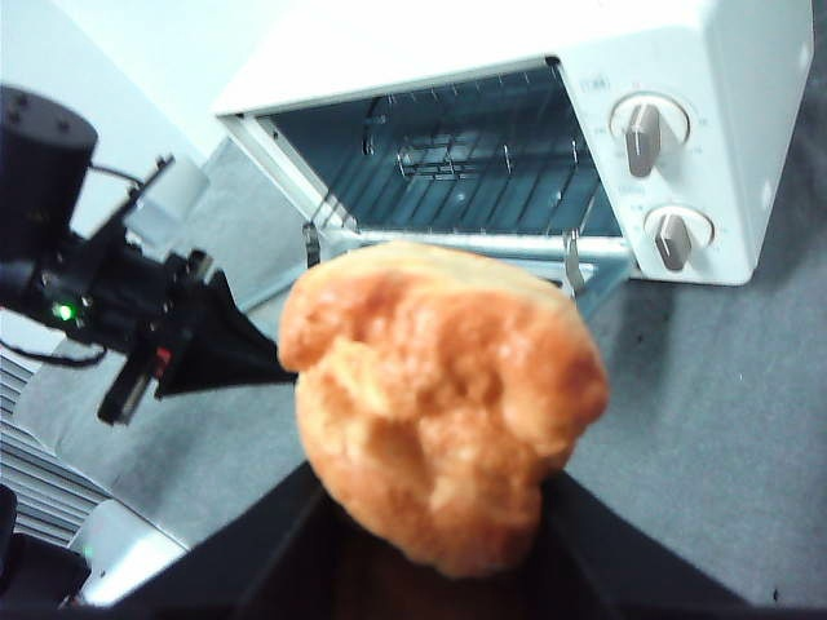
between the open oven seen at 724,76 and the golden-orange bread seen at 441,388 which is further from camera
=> The open oven is farther.
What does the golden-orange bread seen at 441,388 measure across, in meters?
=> roughly 0.048 m
